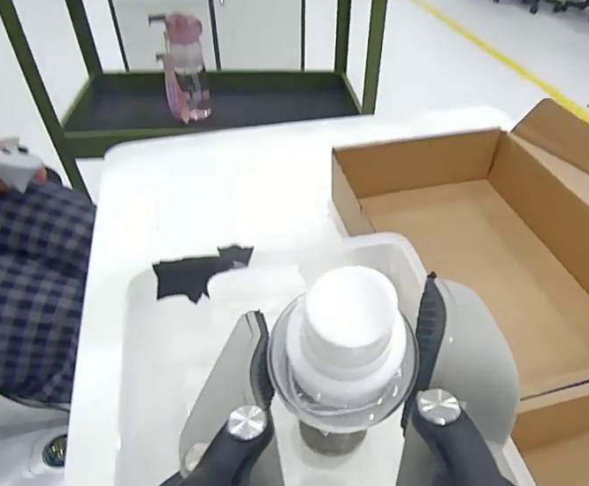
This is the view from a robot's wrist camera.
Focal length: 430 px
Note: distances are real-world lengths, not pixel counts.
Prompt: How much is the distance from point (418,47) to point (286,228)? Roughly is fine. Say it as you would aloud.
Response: two thousand seven hundred thirty-one millimetres

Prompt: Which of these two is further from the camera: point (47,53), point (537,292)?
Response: point (47,53)

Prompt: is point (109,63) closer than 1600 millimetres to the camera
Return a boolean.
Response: false

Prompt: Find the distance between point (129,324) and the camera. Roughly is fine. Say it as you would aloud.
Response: two hundred sixty-nine millimetres

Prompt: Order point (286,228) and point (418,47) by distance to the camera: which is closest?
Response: point (286,228)

